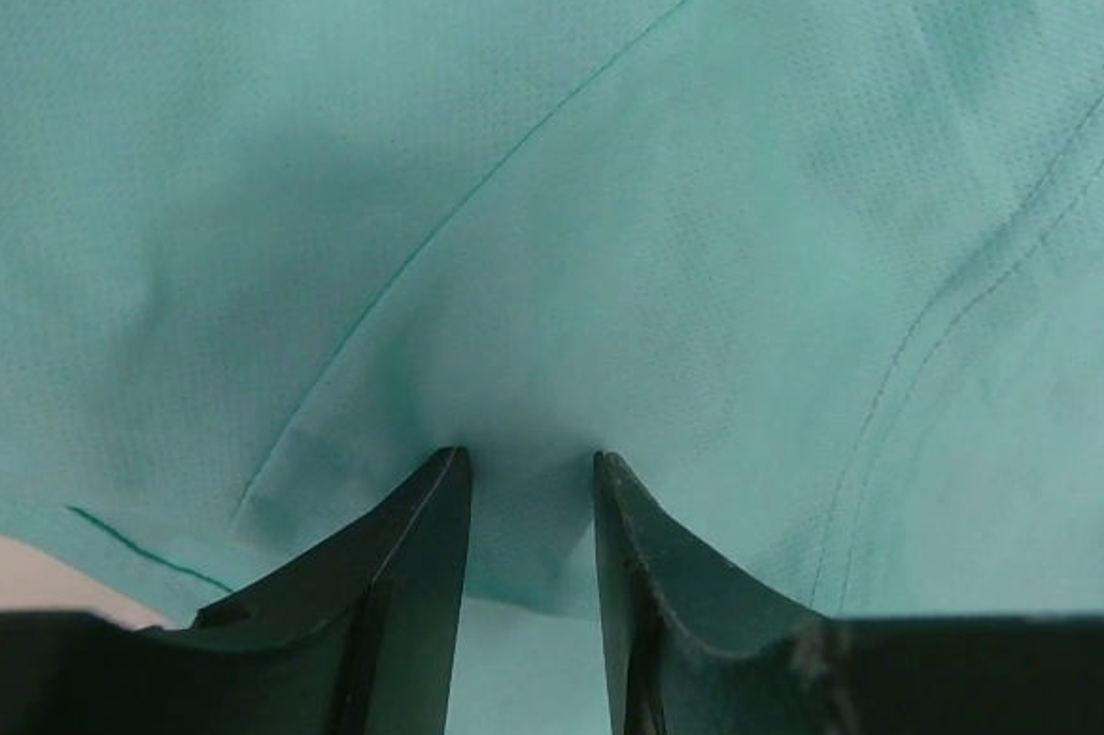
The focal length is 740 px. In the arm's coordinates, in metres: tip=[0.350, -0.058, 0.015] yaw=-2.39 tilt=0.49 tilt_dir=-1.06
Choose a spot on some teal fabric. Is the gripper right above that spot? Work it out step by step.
Teal fabric: at (753, 189)
Where the gripper would land: (526, 449)
Gap right in the image ≈ 0.044 m
Gap up in the image ≈ 0.052 m
Image right, in the arm's axes = (cos(yaw), sin(yaw)) = (cos(-2.39), sin(-2.39)) = (-0.731, -0.683)
Image up, in the arm's axes = (-sin(yaw), cos(yaw)) = (0.683, -0.731)
Move = gap right × image right + gap up × image up = 0.044 × (-0.731, -0.683) + 0.052 × (0.683, -0.731) = (0.003, -0.068) m
Goal = tip + move = (0.350, -0.058) + (0.003, -0.068) = (0.353, -0.126) m
Length of the move = √(0.003² + (-0.068)²) = 0.068 m
Lined up (within 0.02 m)? 0.068 ≥ 0.02, so no
